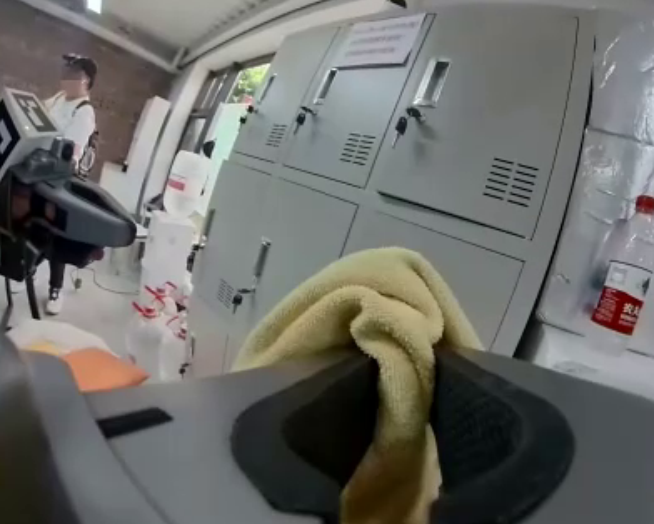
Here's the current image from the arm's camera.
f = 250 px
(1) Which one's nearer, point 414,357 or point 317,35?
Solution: Point 414,357
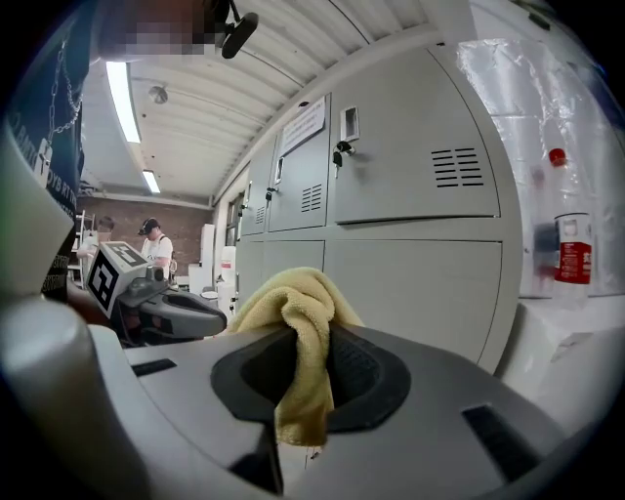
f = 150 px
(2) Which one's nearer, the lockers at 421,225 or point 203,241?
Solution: The lockers at 421,225
